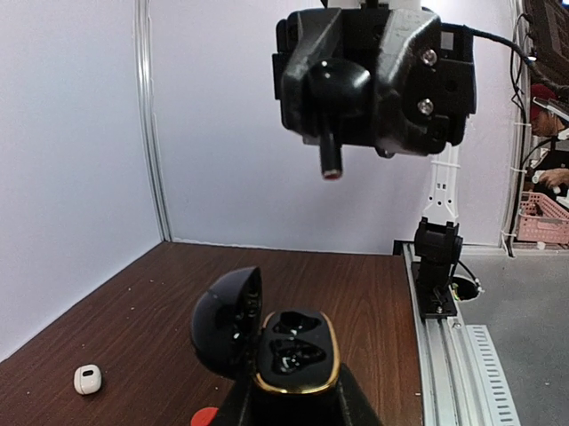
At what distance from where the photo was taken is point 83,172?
603mm

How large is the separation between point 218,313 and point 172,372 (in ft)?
1.338

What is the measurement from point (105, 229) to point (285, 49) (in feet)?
2.435

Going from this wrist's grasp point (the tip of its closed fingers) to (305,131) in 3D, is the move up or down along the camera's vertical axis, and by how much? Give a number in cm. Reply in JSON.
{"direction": "up", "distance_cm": 7.6}

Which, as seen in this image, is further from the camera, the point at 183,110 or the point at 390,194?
the point at 183,110

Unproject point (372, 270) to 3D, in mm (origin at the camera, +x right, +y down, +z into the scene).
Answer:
(181, 107, 648)

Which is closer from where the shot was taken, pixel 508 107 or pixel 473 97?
pixel 473 97

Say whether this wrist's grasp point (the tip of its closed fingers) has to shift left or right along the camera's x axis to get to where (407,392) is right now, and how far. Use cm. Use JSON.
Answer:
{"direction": "right", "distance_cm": 15.1}

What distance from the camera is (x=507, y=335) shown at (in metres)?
0.385

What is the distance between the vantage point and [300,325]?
8.6cm

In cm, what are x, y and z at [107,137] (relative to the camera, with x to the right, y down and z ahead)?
(-49.2, -22.7, 67.1)

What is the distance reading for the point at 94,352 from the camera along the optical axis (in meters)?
0.410

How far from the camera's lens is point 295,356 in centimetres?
7.2

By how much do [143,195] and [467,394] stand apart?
0.916m

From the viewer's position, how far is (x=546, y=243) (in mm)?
656

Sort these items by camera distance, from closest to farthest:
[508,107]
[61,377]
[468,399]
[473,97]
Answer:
[473,97] → [468,399] → [61,377] → [508,107]

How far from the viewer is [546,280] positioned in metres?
0.499

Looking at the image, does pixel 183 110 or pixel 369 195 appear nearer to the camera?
pixel 369 195

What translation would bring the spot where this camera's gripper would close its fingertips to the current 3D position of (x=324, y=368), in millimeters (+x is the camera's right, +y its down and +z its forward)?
(7, -16, -25)

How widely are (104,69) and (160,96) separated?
0.645ft

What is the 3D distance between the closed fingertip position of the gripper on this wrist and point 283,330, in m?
0.024

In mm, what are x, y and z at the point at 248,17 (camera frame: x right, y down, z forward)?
(-114, -534, 648)

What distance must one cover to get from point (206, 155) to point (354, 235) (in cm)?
46.3

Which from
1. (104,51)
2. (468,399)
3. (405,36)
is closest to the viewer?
(405,36)

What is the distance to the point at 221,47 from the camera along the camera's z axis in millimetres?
692

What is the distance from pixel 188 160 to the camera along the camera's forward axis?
0.827 metres
